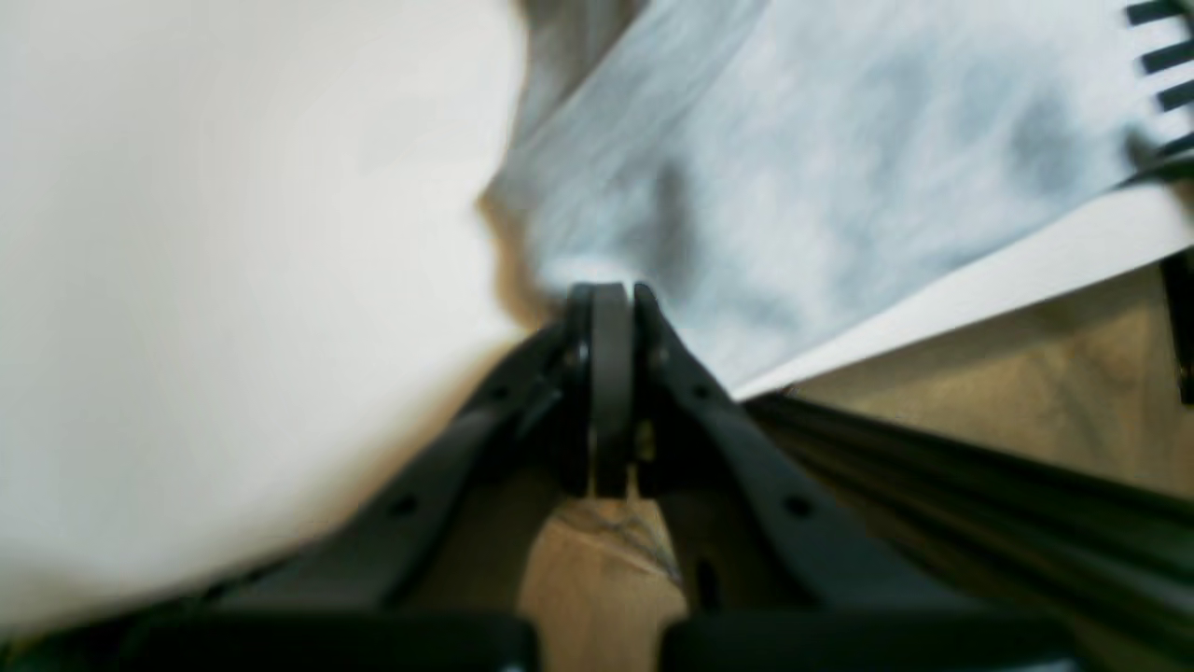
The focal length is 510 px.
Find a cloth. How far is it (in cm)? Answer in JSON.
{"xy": [781, 155], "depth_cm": 13.0}
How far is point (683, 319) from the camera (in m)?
0.14
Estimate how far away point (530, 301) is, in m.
0.14
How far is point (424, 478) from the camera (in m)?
0.07
